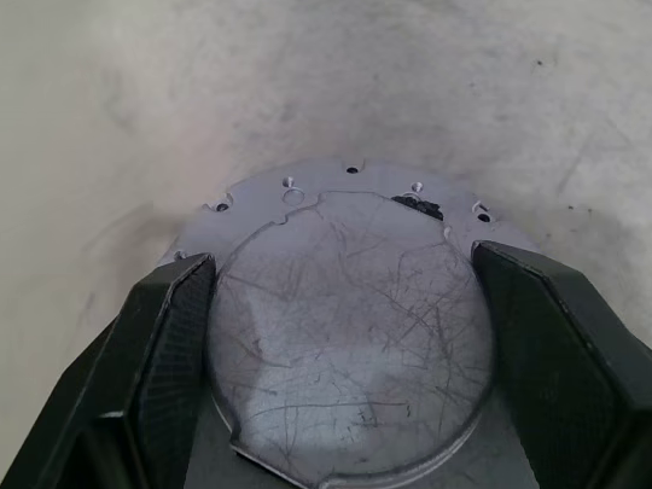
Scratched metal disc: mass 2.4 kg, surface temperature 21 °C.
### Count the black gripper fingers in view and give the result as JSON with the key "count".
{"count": 2}

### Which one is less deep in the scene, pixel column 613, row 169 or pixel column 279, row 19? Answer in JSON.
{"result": "pixel column 613, row 169"}

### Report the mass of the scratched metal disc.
The scratched metal disc has a mass of 2.4 kg.

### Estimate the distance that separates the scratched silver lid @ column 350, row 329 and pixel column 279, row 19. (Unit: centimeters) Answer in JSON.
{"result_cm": 12.0}

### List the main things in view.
Scratched round metal disc, grey plate with holes, two black gripper fingers, pale surface

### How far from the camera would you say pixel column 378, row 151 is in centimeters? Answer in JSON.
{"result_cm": 14.3}

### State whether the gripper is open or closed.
Open, fingers apart

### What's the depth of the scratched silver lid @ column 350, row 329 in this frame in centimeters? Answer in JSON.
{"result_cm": 9.3}

